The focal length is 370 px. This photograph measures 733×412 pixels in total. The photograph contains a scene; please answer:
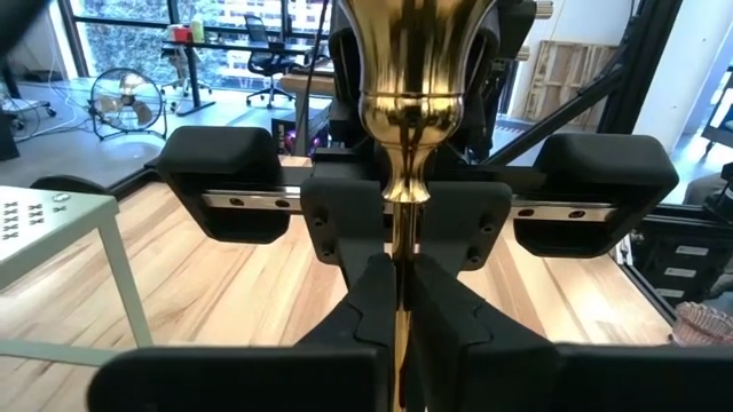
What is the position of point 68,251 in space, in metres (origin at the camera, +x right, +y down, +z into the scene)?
(-0.372, 0.051, 0.454)

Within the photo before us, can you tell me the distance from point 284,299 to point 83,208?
0.216 m

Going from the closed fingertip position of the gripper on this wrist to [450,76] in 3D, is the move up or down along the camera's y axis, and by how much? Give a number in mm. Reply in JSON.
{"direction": "up", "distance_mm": 49}

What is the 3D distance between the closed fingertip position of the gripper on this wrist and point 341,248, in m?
0.036

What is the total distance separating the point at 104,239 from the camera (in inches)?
9.90

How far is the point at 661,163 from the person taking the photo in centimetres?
13.4

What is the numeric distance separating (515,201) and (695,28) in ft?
14.700

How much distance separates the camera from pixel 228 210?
0.533 feet

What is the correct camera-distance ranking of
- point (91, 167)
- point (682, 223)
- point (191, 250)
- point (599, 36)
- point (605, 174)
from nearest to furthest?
point (605, 174) < point (191, 250) < point (682, 223) < point (91, 167) < point (599, 36)

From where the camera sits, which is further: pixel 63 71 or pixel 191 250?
pixel 63 71

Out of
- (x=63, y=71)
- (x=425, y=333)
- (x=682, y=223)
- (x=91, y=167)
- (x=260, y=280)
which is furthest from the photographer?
(x=63, y=71)

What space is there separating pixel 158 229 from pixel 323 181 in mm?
473

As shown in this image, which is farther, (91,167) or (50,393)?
(91,167)

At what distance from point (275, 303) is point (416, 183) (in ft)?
1.111

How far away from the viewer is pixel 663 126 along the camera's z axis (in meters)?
3.582

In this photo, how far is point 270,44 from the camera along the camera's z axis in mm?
4464

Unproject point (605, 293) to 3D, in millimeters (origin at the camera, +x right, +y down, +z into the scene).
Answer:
(288, 102, 448)

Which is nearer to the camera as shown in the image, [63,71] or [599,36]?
[599,36]

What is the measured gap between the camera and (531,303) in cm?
42.3

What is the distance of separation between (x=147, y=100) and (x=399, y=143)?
471.4 centimetres

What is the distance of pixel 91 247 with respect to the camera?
18.26 inches

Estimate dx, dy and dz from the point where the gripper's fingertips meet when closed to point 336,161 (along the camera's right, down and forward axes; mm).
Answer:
(-24, -39, 47)

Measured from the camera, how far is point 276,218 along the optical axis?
0.166 meters

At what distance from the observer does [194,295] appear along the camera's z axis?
39.9 centimetres

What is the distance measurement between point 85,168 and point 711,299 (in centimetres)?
368.8

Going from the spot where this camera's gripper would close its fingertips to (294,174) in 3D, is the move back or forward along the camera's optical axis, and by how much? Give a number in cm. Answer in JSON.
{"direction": "forward", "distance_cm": 4.8}

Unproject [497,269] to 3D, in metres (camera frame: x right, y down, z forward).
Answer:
(0.167, 0.077, 0.481)
